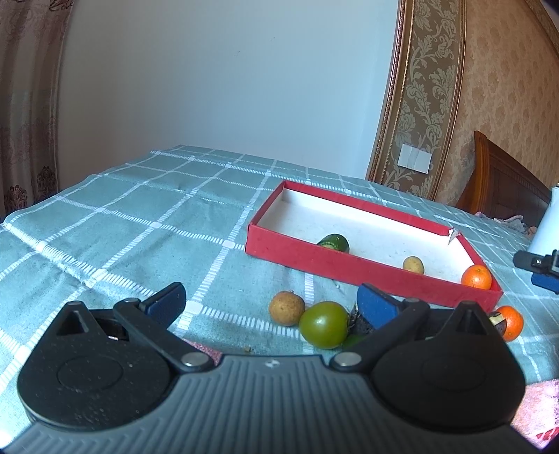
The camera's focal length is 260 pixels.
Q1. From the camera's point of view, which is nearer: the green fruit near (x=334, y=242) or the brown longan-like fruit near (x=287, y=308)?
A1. brown longan-like fruit

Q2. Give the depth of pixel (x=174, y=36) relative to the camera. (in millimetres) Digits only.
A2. 681

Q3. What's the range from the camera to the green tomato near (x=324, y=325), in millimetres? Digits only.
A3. 157

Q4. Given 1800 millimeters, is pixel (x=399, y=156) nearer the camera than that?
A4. Yes

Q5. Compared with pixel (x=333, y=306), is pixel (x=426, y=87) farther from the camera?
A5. Yes

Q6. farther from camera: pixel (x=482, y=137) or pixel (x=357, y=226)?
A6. pixel (x=482, y=137)

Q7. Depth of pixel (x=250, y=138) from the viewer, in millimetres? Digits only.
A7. 872

